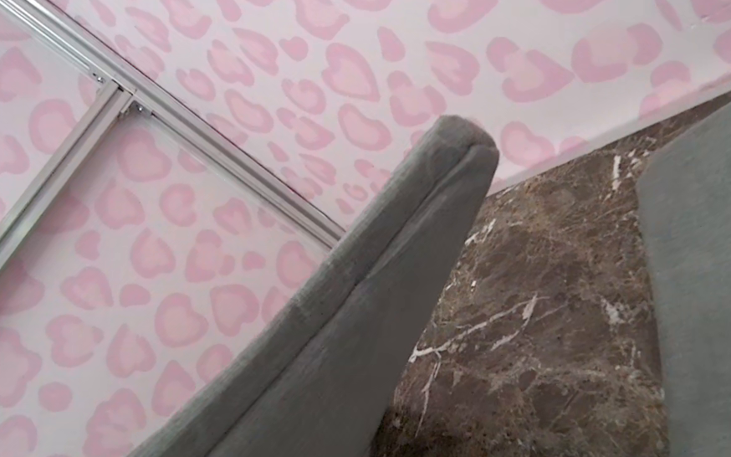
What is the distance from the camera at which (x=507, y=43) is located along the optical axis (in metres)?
0.522

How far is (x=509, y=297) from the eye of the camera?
48.8cm

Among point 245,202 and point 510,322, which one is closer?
point 510,322

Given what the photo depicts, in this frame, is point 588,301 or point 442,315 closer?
point 588,301

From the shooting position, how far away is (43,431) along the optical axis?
0.701m

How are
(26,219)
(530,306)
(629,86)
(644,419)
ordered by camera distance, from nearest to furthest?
(644,419)
(530,306)
(629,86)
(26,219)

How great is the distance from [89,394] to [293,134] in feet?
1.360

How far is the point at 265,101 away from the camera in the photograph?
29.69 inches

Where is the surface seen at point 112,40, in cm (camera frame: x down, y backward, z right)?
(-23.1, -79.9, -33.6)

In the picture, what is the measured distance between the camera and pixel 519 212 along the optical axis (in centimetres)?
55.2

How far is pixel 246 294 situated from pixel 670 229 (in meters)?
0.649

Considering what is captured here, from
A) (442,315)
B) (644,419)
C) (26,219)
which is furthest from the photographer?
(26,219)

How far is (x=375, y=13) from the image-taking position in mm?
567

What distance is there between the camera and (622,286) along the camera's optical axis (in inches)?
15.23

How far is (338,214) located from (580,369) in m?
0.563

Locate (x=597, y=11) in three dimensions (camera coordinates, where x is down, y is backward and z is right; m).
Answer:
(-0.162, -0.460, 0.190)

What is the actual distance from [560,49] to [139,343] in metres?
0.627

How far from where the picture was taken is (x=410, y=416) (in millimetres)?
505

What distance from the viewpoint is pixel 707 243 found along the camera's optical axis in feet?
1.037

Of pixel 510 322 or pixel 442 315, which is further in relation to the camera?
pixel 442 315

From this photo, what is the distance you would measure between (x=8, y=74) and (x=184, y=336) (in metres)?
0.384

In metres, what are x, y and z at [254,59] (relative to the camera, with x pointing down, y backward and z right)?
(-0.185, -0.701, -0.130)

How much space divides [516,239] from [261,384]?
1.291 ft
